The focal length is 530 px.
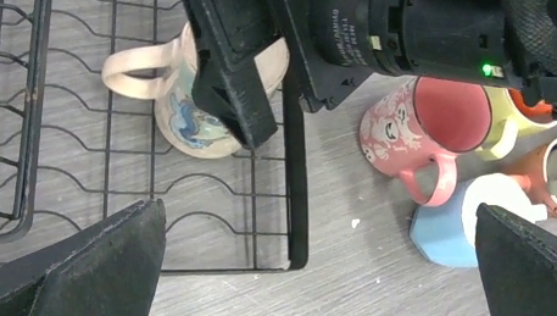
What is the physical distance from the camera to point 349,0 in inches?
9.57

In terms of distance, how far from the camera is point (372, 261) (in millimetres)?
534

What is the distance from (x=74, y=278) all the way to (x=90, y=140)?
1.256ft

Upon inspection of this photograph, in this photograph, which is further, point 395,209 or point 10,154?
point 395,209

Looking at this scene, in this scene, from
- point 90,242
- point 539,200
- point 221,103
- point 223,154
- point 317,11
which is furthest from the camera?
point 539,200

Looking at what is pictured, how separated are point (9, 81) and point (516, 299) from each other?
448 mm

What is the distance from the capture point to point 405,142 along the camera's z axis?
0.481m

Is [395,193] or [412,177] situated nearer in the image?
[412,177]

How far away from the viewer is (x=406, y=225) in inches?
21.88

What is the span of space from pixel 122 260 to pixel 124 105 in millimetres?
375

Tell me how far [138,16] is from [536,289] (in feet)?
1.529

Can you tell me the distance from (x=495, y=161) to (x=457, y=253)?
0.186m

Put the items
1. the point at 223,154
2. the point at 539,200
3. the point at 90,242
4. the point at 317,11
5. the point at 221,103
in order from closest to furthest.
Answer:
1. the point at 90,242
2. the point at 317,11
3. the point at 221,103
4. the point at 223,154
5. the point at 539,200

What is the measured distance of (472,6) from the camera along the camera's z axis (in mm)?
202

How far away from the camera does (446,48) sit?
21.5cm

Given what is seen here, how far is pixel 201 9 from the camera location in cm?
24.7

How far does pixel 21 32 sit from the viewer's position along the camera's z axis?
1.533ft

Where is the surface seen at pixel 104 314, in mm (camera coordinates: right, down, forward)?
(-36, 32, 114)

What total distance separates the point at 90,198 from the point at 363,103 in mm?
294

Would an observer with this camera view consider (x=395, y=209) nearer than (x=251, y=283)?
No

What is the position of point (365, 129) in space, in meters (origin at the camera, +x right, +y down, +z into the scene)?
(0.091, -0.029, 0.542)

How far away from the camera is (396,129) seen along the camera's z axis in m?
0.484

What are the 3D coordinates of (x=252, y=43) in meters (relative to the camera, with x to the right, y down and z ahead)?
(-0.012, -0.058, 0.267)
